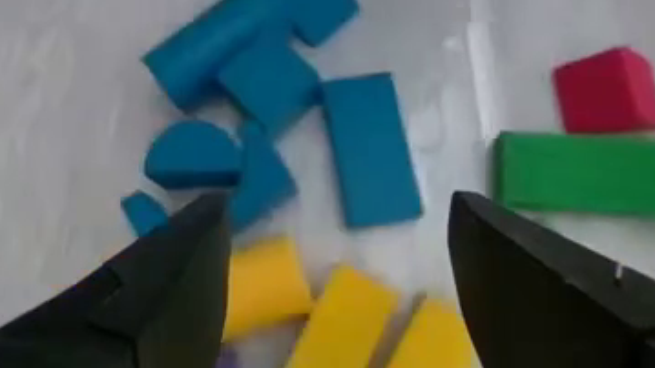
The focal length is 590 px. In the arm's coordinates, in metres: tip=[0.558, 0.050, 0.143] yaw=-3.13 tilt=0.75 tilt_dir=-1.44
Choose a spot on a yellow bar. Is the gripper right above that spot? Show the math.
Yellow bar: at (334, 334)
Spot straight below the gripper: (342, 285)
Gap right in the image: about -0.003 m
Gap up in the image: about -0.017 m
Image right, in the arm's axes = (cos(yaw), sin(yaw)) = (cos(-3.13), sin(-3.13)) = (-1.000, -0.012)
Image up, in the arm's axes = (-sin(yaw), cos(yaw)) = (0.012, -1.000)
Move = gap right * image right + gap up * image up = -0.003 * (-1.000, -0.012) + (-0.017) * (0.012, -1.000) = (0.003, 0.017) m
New position = tip + move = (0.558, 0.050) + (0.003, 0.017) = (0.561, 0.067) m
Length of the move = sqrt(0.003^2 + 0.017^2) = 0.017 m
Lined up (within 0.02 m)? 0.017 < 0.02, so yes
